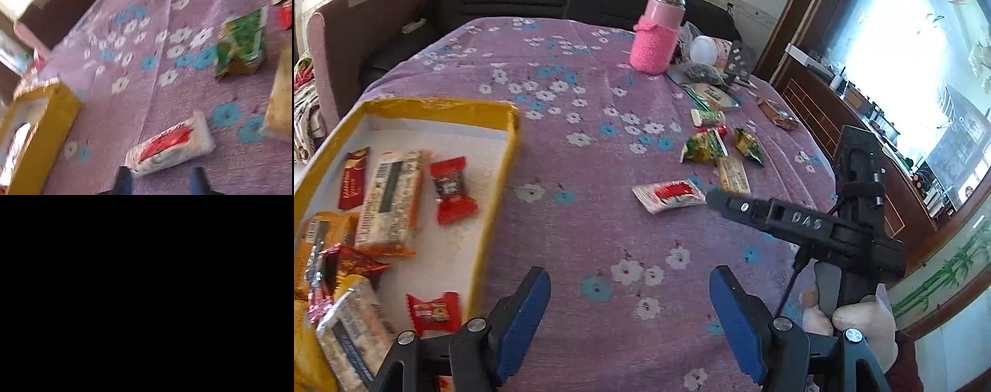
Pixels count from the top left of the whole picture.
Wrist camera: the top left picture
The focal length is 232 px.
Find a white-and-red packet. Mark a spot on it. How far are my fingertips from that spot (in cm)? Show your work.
Where the fingertips would meet: pixel (161, 177), depth ≈ 12.9 cm
White-and-red packet: pixel (172, 146), depth ≈ 15.0 cm
Ahead = object depth - fingertip depth = 15.0 - 12.9 = 2.1 cm
Right of the fingertips ≈ 0.8 cm
Down from the fingertips ≈ -1.5 cm
Distance = √(ahead² + right² + down²) = √(2.1² + 0.8² + (-1.5)²) = 2.7 cm
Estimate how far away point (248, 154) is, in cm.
13.1
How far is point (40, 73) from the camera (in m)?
0.489
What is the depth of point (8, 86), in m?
2.731
